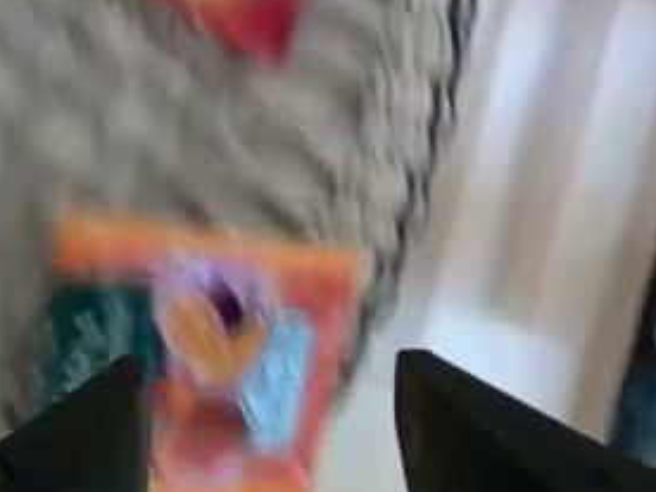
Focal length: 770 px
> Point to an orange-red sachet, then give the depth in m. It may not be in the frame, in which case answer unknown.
(217, 357), 0.18 metres
